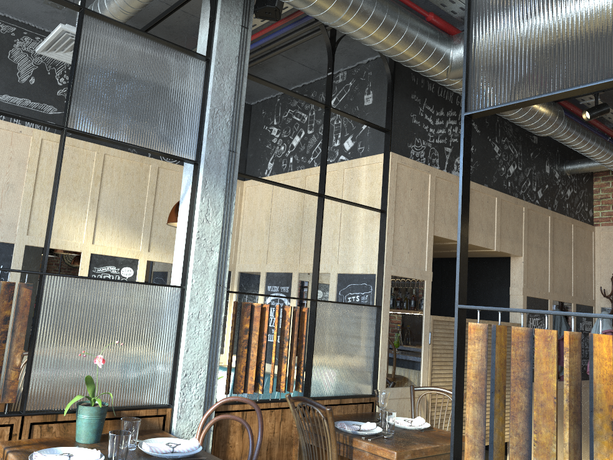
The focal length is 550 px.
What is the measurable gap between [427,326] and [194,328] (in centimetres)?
203

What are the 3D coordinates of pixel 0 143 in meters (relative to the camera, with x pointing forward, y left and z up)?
(3.80, 2.22, 0.63)

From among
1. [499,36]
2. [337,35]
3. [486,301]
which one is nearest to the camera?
[499,36]

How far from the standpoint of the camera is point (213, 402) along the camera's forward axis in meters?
2.84

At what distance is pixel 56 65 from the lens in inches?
162

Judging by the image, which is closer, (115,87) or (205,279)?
(115,87)

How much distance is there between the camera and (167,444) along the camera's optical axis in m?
2.31

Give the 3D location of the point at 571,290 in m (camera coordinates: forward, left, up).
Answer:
(5.89, -2.70, -0.62)

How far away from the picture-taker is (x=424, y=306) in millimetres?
4178

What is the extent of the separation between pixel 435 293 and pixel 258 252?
283 centimetres

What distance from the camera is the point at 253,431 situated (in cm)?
306

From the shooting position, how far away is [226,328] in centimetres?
507

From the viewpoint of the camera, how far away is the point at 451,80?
3.61 metres

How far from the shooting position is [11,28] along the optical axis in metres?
3.89

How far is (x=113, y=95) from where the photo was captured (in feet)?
8.56

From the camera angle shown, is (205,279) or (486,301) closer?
(205,279)

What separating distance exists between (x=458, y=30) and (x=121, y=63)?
2.16 metres

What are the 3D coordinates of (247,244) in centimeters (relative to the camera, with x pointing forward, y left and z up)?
(511, 56, -13)

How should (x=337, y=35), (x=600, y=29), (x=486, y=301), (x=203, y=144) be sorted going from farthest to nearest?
(x=486, y=301) > (x=337, y=35) > (x=203, y=144) > (x=600, y=29)

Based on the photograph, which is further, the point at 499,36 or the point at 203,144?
the point at 203,144

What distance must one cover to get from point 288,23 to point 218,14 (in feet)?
3.09

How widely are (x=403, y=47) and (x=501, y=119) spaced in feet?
7.41

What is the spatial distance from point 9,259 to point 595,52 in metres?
3.74
